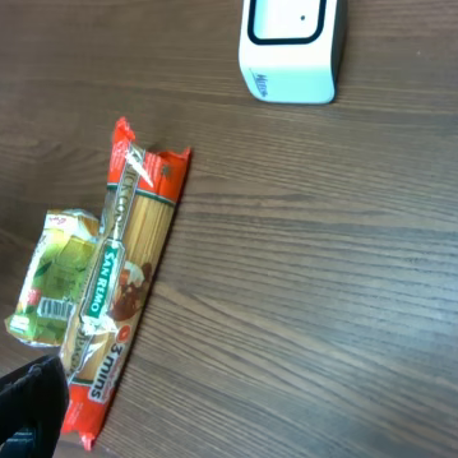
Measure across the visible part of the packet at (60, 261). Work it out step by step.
True size: about 13.3 cm
Edges: (29, 343), (80, 211)
Size in pixels = sqrt((80 - 29)^2 + (343 - 211)^2) = 142 px
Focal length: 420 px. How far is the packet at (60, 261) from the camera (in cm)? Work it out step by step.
Distance from the camera = focal length * true size / size in pixels = 420 * 13.3 / 142 = 39.3 cm
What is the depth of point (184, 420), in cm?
37.0
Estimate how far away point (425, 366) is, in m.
0.32
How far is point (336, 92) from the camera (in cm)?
41.2
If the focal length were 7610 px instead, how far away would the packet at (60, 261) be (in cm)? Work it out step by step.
Distance from the camera = focal length * true size / size in pixels = 7610 * 13.3 / 142 = 712.8 cm
